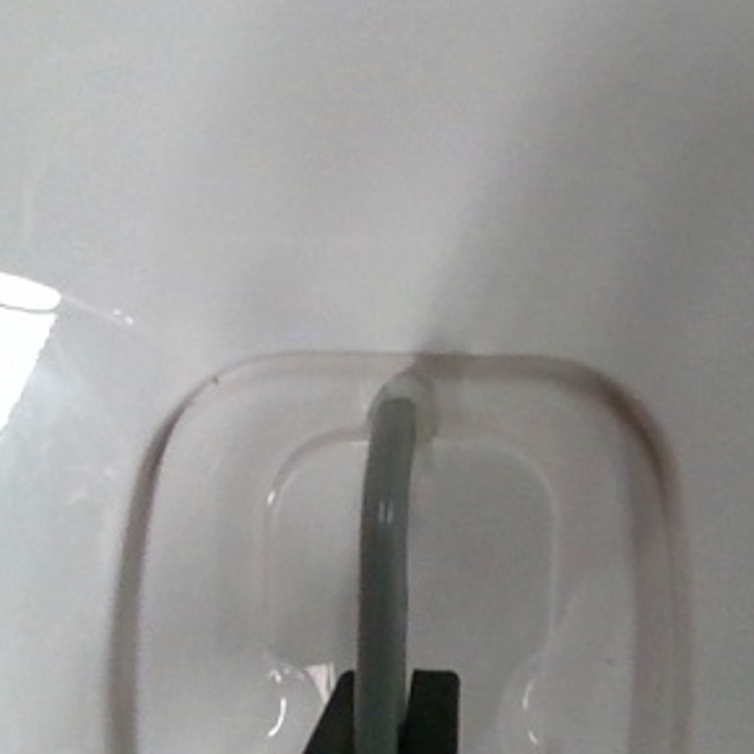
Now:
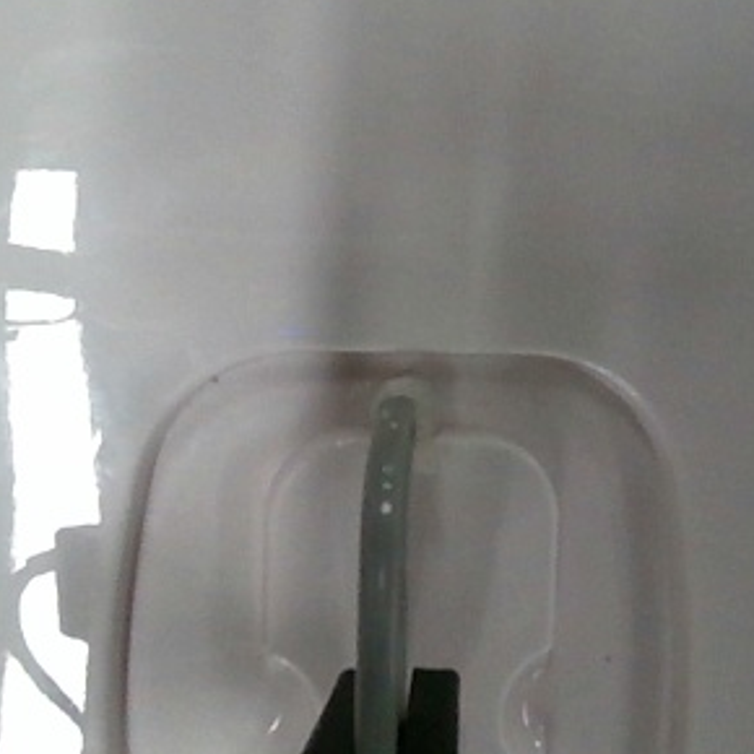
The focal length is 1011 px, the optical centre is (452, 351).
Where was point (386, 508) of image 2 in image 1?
moved
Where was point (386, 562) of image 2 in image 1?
moved
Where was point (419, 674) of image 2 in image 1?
on the gripper
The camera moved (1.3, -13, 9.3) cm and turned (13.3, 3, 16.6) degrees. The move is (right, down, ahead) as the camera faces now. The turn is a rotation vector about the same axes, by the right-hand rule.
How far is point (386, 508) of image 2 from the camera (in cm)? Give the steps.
Match in image 1: it moved, so can't triangulate
Estimated depth ≈ 15.7 cm
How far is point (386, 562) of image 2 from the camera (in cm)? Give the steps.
Match in image 1: it moved, so can't triangulate
Estimated depth ≈ 15.3 cm
